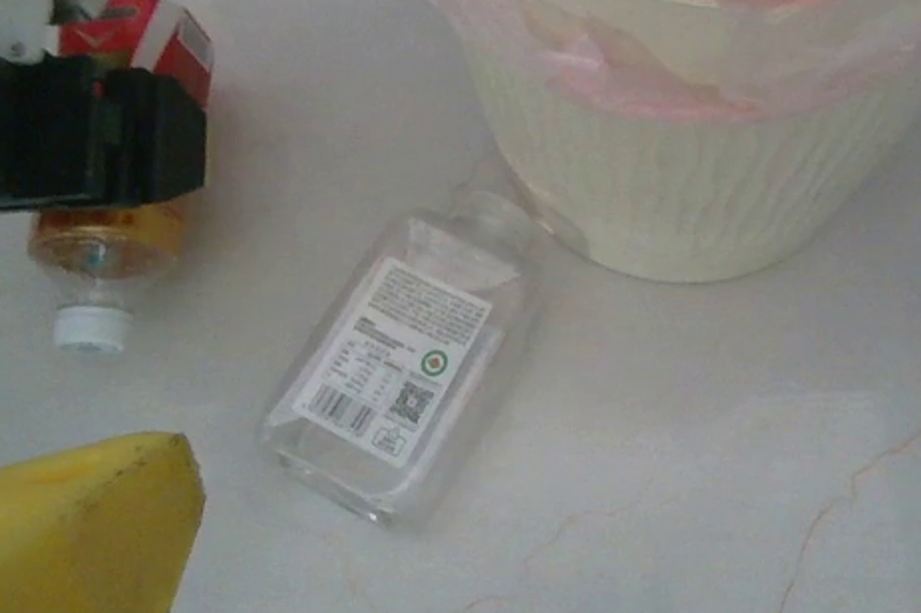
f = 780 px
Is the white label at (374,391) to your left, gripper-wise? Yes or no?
Yes.
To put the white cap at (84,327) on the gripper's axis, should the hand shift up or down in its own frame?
Down.
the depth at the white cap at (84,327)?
~363 mm.
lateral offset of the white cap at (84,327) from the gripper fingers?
233 mm to the left.
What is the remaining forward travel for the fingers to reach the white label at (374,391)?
~209 mm.
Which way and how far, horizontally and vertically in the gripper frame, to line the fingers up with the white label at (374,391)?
94 mm to the left; 167 mm down.
